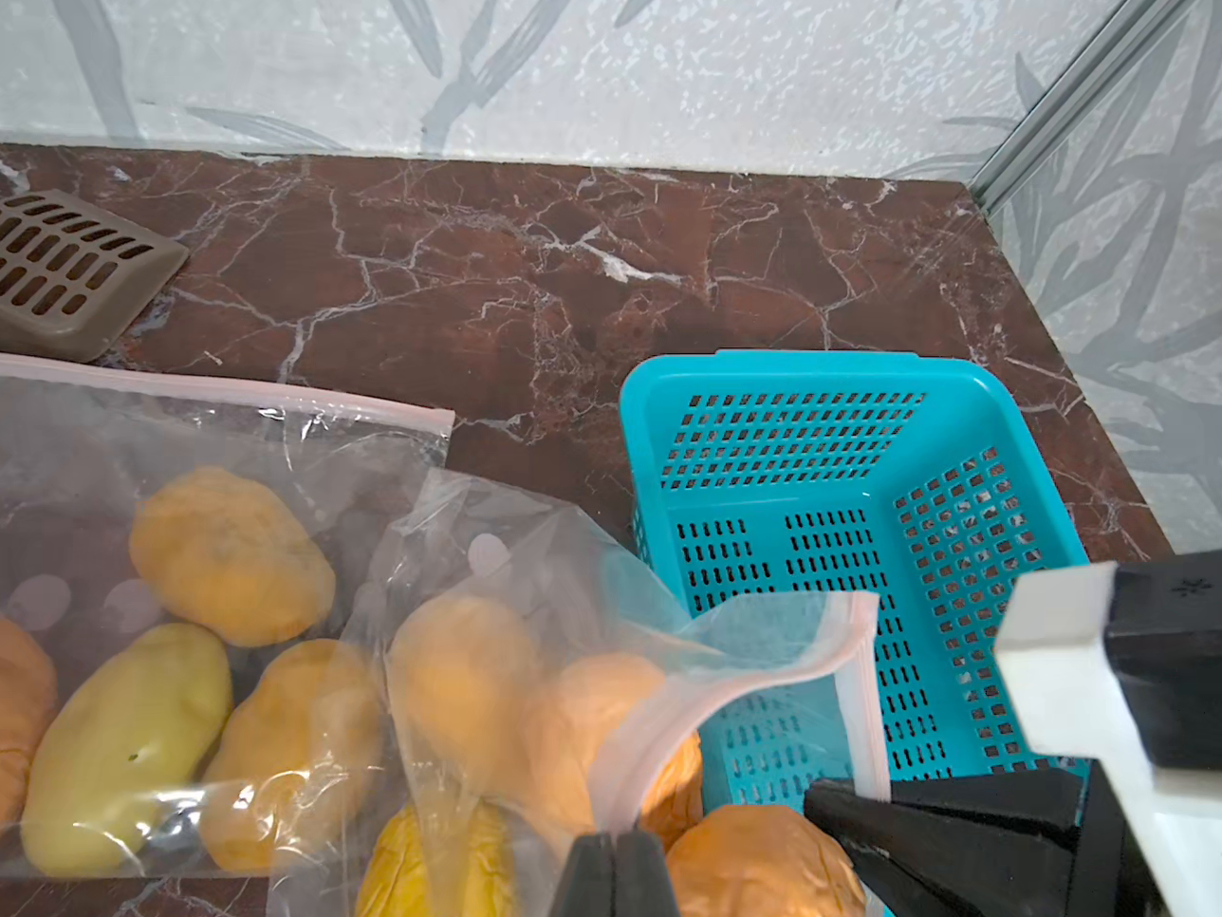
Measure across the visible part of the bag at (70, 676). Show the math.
Physical size ≈ 22.1 cm
Edges: (49, 874), (105, 369)
Apparent size = √((105 - 49)² + (874 - 369)²) = 508 px
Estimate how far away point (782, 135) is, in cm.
59.7
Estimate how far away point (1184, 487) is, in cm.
59.8
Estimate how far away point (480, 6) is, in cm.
43.2
